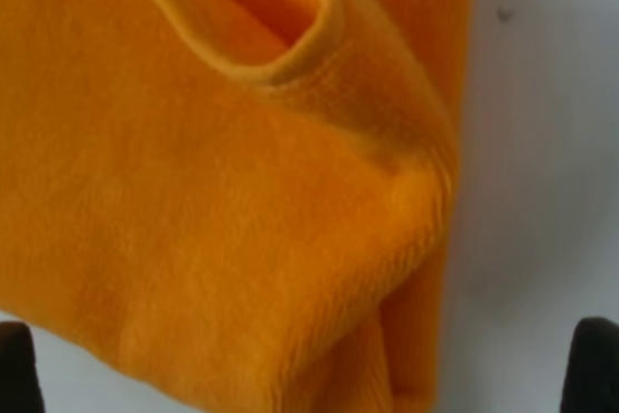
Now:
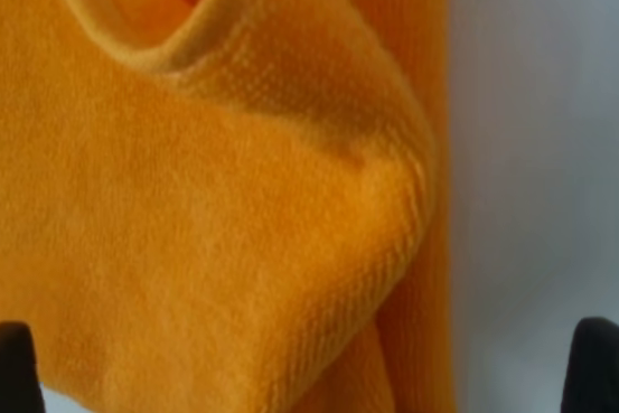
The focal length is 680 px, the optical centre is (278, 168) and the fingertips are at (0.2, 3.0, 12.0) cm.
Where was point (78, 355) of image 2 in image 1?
[99, 310]
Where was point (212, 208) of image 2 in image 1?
[249, 192]
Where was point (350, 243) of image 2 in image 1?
[379, 235]
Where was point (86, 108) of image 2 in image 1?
[137, 91]
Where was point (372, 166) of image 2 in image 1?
[405, 174]
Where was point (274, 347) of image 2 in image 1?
[301, 316]
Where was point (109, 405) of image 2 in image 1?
[124, 357]
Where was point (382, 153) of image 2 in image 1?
[418, 166]
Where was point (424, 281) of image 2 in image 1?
[426, 272]
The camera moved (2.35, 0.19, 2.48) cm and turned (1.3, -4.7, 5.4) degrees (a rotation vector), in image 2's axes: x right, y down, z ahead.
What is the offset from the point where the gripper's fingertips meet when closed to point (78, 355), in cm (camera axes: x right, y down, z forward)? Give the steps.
Match in image 1: (99, 310)
Lens distortion: small
With the camera's turn undone = (99, 310) rotated by (-1.3, 4.7, -5.4) degrees = (171, 337)
Disparity in x = 171 - 78 = 93 px
Pixels from centre = 171 - 278 = -107 px
Depth = (focal length × move right - pixels from centre × move ahead) / disparity = (680 × 2.35 - (-107) × 2.48) / 93 = (1598 - (-265.36)) / 93 = 1863.36 / 93 = 20.0 cm
Right of the camera = (x - centre x) × depth / focal length = (78 - 278) × 20.0 / 680 = -5.9 cm
Down from the camera = (y - centre y) × depth / focal length = (355 - 168) × 20.0 / 680 = 5.5 cm
From the fingertips = (right, down, depth) - fingertips = (-5.9, 5.5, 20.0) - (0.2, 3.0, 12.0) = (-6.1, 2.5, 8.0) cm
Between the fingers? no
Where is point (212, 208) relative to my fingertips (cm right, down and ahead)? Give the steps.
Match in image 1: (249, 192)
Lens distortion: small
With the camera's turn undone = (249, 192) rotated by (-1.3, 4.7, -5.4) degrees = (308, 207)
Disparity in x = 308 - 212 = 96 px
Pixels from centre = 308 - 278 = 30 px
Depth = (focal length × move right - pixels from centre × move ahead) / disparity = (680 × 2.35 - 30 × 2.48) / 96 = (1598 - 74.4) / 96 = 1523.6 / 96 = 15.9 cm
Right of the camera = (x - centre x) × depth / focal length = (212 - 278) × 15.9 / 680 = -1.5 cm
Down from the camera = (y - centre y) × depth / focal length = (208 - 168) × 15.9 / 680 = 0.9 cm
From the fingertips = (right, down, depth) - fingertips = (-1.5, 0.9, 15.9) - (0.2, 3.0, 12.0) = (-1.7, -2.1, 3.9) cm
Between the fingers? no
